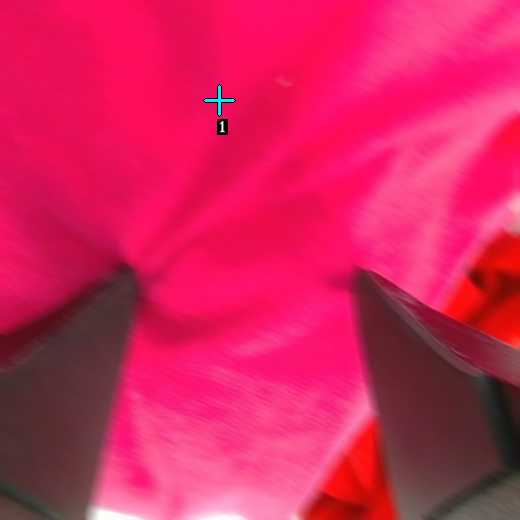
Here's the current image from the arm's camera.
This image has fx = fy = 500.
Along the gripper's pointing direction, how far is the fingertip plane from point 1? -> approx. 0.025 m
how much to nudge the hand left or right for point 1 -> left: 0.003 m
